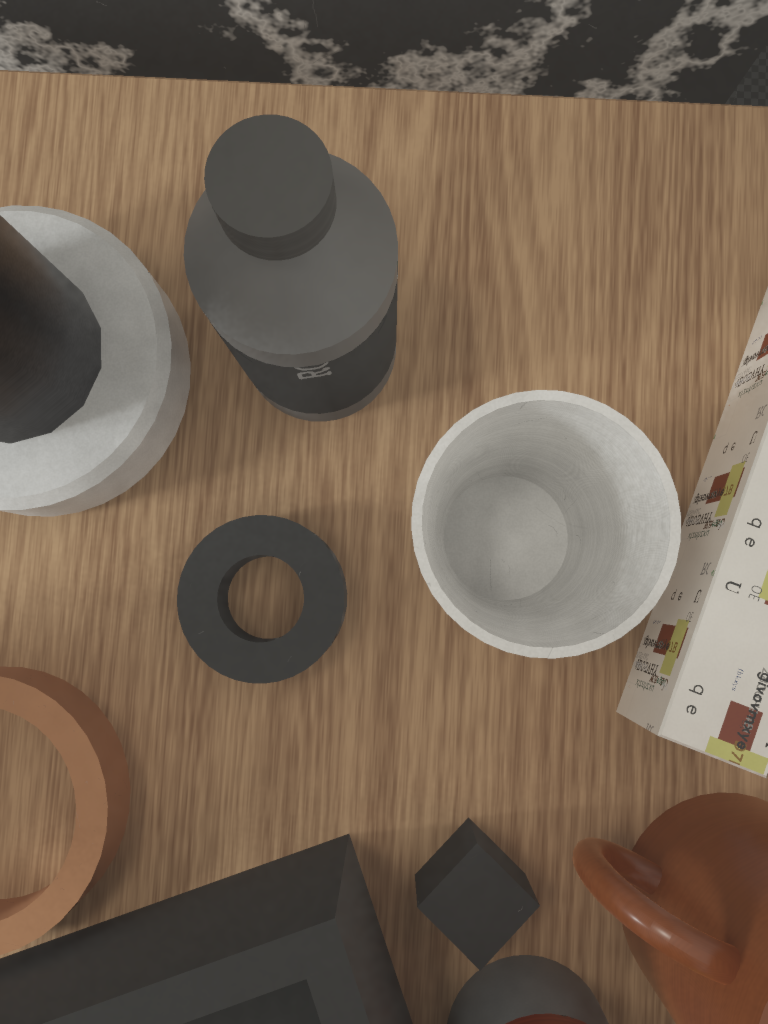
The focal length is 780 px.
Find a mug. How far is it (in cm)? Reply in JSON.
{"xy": [704, 890], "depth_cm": 23.8}
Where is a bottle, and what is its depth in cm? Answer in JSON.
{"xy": [296, 268], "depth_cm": 19.8}
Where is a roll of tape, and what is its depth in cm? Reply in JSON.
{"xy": [216, 617], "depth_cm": 28.5}
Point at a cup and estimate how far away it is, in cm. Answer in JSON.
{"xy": [546, 524], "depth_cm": 30.2}
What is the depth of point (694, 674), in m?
0.253
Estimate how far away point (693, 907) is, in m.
0.238
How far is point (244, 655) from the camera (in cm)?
28.4
